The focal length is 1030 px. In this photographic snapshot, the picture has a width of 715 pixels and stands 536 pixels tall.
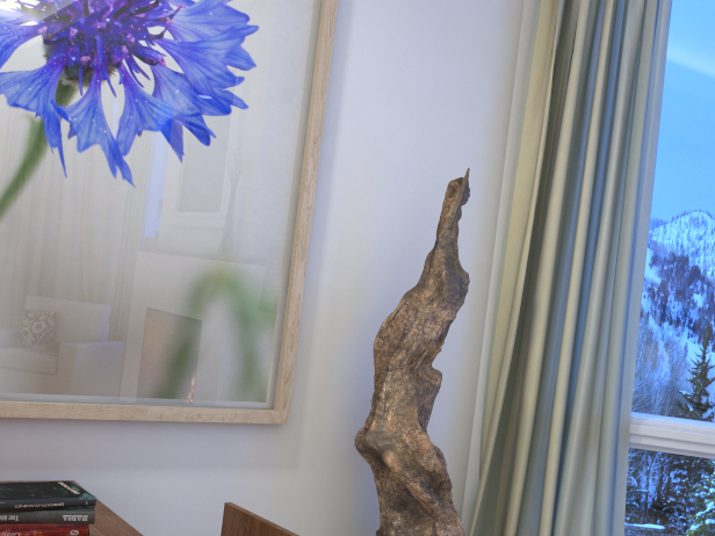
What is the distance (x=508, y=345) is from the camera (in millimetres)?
2670

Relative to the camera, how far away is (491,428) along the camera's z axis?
8.77 ft

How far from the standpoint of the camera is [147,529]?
7.63 feet

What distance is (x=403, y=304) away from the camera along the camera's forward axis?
2.43 meters

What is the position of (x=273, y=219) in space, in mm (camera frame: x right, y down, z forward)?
(-194, -112, 2429)

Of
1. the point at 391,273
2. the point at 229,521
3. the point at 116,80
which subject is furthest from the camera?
the point at 391,273

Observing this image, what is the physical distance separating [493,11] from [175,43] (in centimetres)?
89

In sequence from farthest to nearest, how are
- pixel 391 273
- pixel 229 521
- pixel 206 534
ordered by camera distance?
pixel 391 273 > pixel 206 534 > pixel 229 521

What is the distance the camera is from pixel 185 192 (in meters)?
2.32

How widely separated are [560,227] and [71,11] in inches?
50.6

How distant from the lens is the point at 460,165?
2.70 metres

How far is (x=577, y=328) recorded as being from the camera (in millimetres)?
2675

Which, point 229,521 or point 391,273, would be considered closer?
point 229,521

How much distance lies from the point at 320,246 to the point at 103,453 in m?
0.69

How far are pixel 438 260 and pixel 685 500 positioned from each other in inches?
37.2

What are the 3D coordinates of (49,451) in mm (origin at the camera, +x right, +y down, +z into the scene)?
(-643, 387, 2210)

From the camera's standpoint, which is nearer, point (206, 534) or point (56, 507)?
point (56, 507)

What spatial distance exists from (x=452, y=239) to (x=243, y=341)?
548 millimetres

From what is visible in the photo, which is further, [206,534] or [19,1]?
[206,534]

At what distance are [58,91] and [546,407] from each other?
4.67 ft

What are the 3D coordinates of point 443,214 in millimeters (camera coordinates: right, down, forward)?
(208, -129, 2463)

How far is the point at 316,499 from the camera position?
2.53 m

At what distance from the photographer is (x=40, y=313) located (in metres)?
2.18
